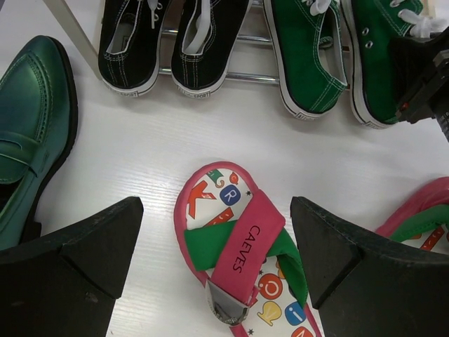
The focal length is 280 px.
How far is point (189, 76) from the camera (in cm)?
28.9
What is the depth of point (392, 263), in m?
0.06
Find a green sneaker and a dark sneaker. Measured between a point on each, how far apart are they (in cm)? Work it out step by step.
Green sneaker: pixel (303, 26), depth ≈ 31.3 cm
Dark sneaker: pixel (130, 42), depth ≈ 27.9 cm
Gap across the image ≈ 19.0 cm
Depth gap = 31.3 - 27.9 = 3.4 cm
Total distance = √(gap across the image² + depth gap²) = √(19.0² + 3.4²) = 19.3 cm
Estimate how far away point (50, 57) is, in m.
0.31
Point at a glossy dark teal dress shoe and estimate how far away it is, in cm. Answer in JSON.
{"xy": [38, 91], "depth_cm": 29.6}
